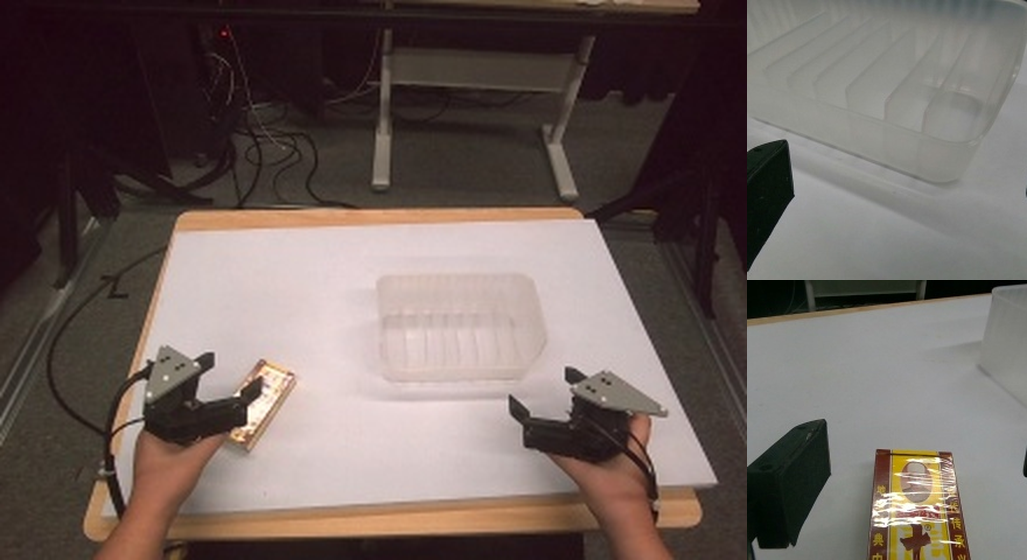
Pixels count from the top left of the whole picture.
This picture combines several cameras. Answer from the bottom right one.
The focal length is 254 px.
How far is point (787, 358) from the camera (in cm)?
31.2
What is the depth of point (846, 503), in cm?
18.8
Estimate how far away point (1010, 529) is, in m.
0.184
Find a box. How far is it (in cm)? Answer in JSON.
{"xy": [920, 509], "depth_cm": 16.4}
